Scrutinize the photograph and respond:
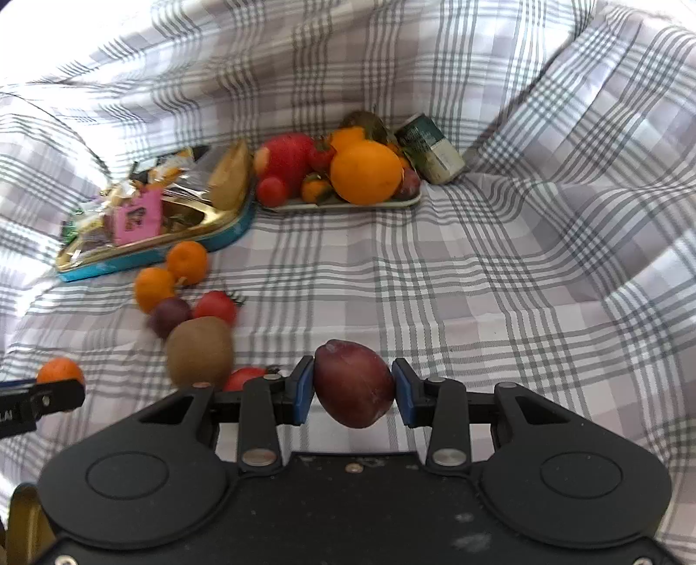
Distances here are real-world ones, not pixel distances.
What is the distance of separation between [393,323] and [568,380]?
0.142 metres

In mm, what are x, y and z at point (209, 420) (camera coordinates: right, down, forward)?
(-39, 36, 75)

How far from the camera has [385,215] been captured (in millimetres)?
330

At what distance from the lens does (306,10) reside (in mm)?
291

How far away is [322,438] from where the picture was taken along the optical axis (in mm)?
184

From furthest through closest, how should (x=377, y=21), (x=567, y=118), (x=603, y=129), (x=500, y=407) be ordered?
(x=377, y=21) → (x=567, y=118) → (x=603, y=129) → (x=500, y=407)

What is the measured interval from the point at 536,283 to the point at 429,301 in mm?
103

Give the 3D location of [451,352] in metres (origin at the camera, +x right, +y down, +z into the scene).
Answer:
(0.068, 0.046, 0.219)

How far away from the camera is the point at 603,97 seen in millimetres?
202

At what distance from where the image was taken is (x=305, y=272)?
28.6 cm

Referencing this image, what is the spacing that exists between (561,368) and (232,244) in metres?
0.319

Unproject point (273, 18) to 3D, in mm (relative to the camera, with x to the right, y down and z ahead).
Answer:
(-106, -345, 300)

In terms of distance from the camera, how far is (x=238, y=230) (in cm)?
31.5

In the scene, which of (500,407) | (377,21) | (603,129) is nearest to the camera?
(500,407)

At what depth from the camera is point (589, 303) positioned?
225 mm

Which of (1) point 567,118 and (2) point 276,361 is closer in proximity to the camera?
(2) point 276,361

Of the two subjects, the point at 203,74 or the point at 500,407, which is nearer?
the point at 500,407

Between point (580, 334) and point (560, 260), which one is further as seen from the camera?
point (560, 260)

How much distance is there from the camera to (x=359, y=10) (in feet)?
0.871

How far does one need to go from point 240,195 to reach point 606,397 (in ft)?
1.289

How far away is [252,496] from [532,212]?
32.3cm

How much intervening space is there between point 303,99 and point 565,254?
377 mm

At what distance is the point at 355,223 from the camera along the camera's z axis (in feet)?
1.079
